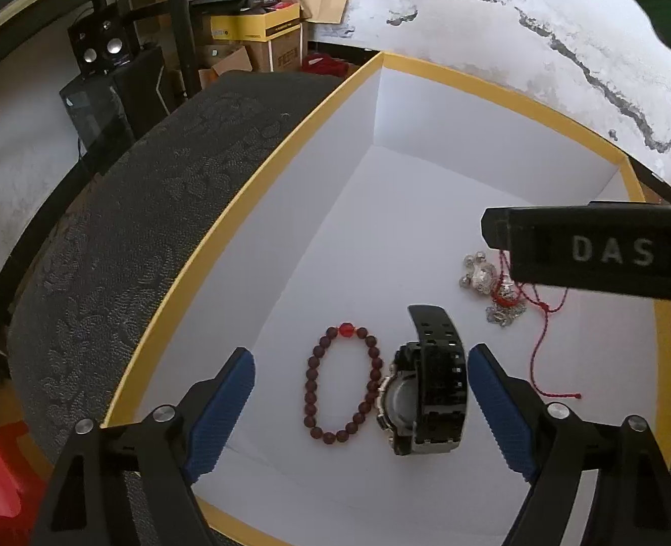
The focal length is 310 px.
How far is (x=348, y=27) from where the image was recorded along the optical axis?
1.18m

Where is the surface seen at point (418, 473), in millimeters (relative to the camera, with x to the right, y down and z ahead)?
(49, 126, 159)

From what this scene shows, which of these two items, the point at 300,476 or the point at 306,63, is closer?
the point at 300,476

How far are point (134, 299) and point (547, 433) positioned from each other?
268 millimetres

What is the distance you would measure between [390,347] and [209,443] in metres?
0.15

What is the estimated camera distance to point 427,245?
0.24 meters

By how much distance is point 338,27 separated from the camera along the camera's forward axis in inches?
46.93

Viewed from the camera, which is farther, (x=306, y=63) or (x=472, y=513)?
(x=306, y=63)

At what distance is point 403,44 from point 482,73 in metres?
0.41

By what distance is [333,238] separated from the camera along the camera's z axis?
24.2 cm

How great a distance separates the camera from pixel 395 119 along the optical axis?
0.26 meters

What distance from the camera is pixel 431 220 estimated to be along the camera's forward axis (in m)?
0.25

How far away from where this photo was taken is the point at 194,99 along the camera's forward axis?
357mm

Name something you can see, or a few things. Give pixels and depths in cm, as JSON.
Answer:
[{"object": "watch", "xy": [427, 394], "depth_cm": 12.8}]

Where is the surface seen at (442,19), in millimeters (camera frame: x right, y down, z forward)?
(460, -1147, 987)

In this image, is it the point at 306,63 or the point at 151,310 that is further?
the point at 306,63

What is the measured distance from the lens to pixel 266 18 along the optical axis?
0.80m

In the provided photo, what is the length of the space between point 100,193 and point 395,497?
15.60 inches
